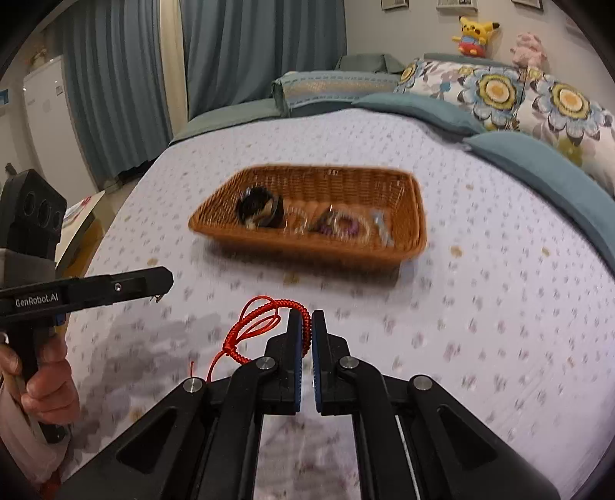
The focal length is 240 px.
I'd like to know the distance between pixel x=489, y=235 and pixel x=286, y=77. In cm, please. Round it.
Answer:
Approximately 114 centimeters.
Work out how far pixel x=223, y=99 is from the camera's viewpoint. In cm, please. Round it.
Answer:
178 centimeters, roughly.
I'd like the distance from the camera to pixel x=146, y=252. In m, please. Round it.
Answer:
Pixel x=146, y=252 sits about 0.32 meters away.
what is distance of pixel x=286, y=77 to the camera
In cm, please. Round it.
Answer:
That's 93 centimeters.
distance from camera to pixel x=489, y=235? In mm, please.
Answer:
That's 309 millimeters.
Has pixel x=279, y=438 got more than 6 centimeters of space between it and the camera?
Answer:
yes
